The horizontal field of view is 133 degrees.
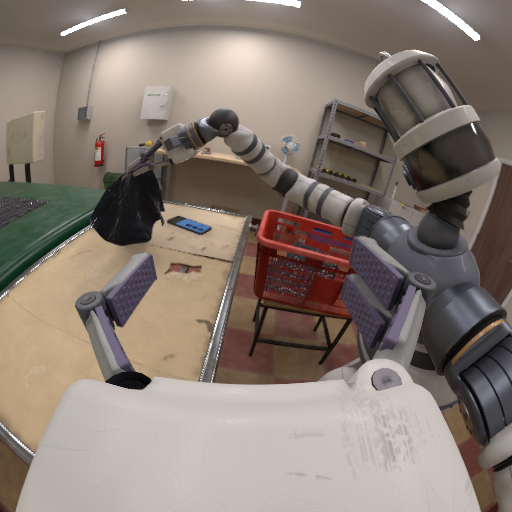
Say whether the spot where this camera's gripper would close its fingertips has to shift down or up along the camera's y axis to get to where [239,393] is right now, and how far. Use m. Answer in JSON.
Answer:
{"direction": "down", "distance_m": 0.021}

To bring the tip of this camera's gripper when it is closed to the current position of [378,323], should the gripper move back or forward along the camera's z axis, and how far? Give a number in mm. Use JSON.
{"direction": "back", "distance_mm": 38}

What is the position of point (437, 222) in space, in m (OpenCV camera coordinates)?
(0.245, -0.045, 0.225)

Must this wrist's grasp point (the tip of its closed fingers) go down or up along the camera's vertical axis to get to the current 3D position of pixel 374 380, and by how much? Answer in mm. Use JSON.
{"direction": "down", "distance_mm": 19}

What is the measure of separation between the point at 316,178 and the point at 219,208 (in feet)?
4.017

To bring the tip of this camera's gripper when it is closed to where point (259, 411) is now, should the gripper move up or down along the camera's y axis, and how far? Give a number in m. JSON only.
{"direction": "down", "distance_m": 0.020}

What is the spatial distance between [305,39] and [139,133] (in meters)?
2.531

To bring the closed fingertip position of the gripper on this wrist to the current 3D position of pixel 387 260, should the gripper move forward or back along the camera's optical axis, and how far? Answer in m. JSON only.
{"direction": "back", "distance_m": 0.038}

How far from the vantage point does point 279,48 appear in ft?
6.031

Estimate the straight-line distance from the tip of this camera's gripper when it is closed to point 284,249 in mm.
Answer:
704

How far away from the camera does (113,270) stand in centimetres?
47.6

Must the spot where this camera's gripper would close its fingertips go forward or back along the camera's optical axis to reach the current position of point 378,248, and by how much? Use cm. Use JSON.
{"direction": "back", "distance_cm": 2.6}

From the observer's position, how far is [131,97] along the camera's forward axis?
2168mm

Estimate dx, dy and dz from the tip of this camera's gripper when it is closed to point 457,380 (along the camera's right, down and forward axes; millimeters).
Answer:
(221, 128, 9)

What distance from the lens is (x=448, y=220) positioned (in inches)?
8.22

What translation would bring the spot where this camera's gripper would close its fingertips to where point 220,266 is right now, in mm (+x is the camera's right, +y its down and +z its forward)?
(-94, 21, 466)

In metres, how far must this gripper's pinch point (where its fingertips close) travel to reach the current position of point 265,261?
0.764

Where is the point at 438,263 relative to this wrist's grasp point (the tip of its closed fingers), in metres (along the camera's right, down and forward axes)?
(0.240, 0.003, 0.087)

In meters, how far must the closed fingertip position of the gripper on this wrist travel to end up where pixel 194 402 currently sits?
0.099

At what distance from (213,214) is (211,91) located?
2273 mm
